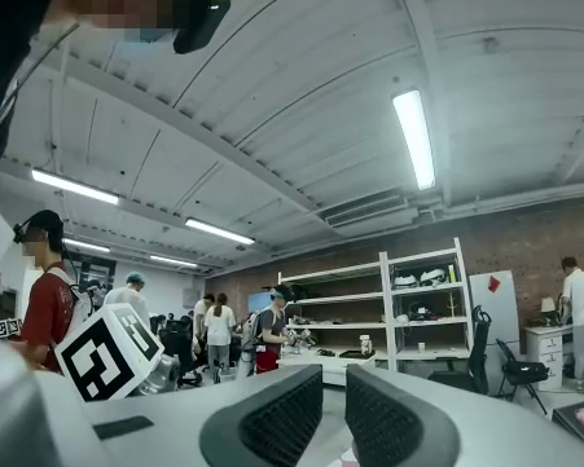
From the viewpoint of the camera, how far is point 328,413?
172.2 centimetres

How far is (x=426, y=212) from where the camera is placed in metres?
2.67

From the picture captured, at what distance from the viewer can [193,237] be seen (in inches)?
184.04

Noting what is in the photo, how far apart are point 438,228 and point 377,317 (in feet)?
6.12

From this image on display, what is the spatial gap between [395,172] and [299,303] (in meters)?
2.59

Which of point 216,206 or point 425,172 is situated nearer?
point 425,172

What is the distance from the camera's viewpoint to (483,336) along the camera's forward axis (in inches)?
39.92

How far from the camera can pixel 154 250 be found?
16.496 feet

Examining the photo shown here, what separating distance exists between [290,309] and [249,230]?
74.52 inches

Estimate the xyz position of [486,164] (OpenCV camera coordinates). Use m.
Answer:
(2.451, -1.056, 1.807)

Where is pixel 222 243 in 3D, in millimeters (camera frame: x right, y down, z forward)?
(-1778, 232, 5063)

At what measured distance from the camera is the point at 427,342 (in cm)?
217.7

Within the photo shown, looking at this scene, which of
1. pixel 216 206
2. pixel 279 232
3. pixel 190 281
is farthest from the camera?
pixel 190 281

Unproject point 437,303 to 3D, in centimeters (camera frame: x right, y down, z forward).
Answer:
(213.5, 99.5, 228.0)

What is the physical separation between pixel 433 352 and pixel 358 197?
7.609ft

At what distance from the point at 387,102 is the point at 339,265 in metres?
2.96

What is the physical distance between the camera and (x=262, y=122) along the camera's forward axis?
1.93m

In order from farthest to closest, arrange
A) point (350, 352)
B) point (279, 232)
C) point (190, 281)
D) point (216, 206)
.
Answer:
point (190, 281)
point (279, 232)
point (216, 206)
point (350, 352)

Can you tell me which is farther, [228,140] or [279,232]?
[279,232]

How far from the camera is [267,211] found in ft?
11.68

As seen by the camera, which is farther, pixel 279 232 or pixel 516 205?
pixel 279 232

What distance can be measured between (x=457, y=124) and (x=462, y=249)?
189.1cm

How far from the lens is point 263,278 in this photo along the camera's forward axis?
5.35 m
